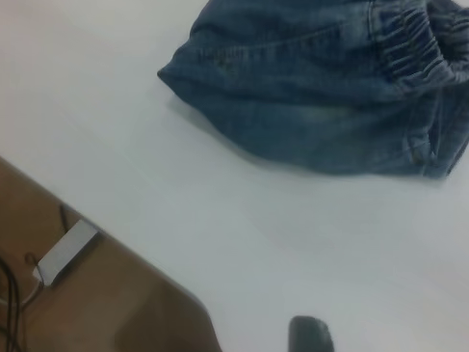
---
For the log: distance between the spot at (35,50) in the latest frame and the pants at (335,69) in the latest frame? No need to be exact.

0.32 m.

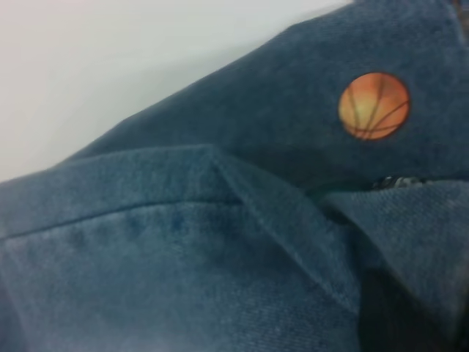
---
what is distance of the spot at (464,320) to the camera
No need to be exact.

0.10 m.

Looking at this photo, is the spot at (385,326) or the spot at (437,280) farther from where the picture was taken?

The spot at (437,280).

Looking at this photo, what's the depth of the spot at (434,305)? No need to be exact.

0.11 m.

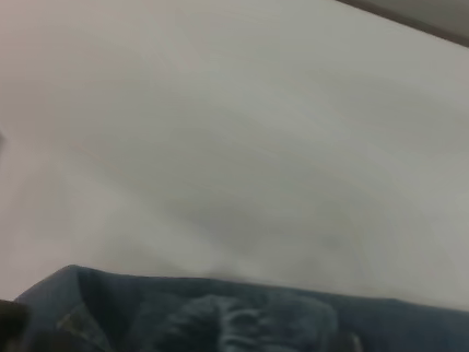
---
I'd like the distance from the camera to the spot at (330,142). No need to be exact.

0.45 m.

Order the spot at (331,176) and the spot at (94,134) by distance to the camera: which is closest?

The spot at (331,176).

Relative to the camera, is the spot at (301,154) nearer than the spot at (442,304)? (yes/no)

No.

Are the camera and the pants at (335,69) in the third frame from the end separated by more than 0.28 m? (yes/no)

Yes.

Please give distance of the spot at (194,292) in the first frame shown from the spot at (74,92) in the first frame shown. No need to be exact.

0.24 m.

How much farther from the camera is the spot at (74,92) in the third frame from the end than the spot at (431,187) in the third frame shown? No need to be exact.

0.15 m.

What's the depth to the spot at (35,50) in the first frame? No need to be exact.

0.60 m.

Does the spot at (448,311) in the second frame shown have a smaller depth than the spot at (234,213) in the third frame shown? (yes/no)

Yes.

